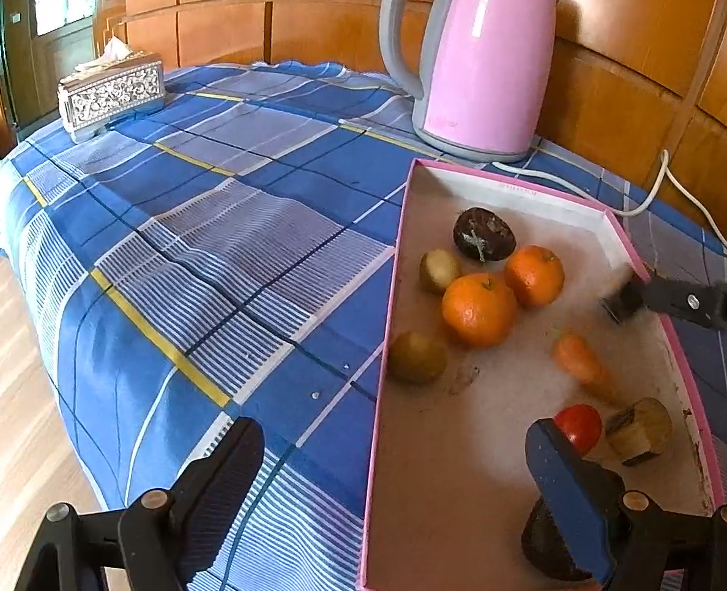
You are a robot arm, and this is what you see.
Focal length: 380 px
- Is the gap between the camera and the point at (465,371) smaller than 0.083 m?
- no
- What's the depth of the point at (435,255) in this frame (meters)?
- 0.216 m
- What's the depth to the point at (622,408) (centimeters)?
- 17.1 cm
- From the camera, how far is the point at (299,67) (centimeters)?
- 62.1 cm
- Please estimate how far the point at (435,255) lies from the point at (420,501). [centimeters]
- 13.5 cm
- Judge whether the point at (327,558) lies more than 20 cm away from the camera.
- no
